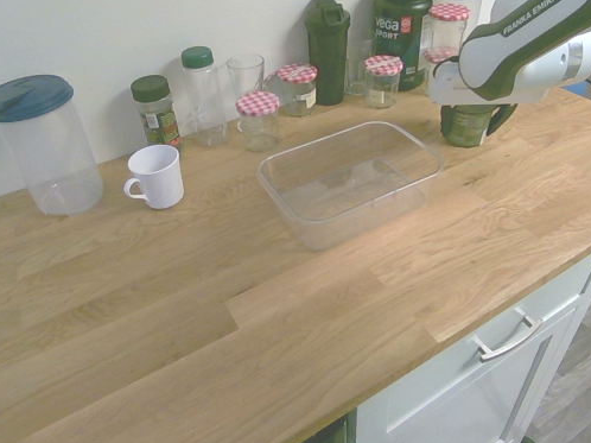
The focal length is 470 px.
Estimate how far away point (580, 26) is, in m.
0.467
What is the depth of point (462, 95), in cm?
79.3
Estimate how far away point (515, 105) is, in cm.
82.5
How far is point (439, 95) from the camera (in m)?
0.792
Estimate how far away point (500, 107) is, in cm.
84.7
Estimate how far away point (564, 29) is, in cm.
48.0
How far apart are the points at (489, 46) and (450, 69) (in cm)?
18.2
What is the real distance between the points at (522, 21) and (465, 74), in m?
0.108
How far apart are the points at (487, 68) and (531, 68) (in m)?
0.052
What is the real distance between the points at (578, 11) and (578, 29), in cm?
2.0
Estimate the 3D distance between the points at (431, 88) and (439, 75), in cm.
3.3
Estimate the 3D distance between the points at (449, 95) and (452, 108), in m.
0.045
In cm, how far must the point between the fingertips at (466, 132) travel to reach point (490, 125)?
4.4
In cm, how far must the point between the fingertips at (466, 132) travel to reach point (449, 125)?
5.8
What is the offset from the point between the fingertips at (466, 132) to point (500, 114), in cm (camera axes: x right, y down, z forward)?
4.1, -2.8, -5.2
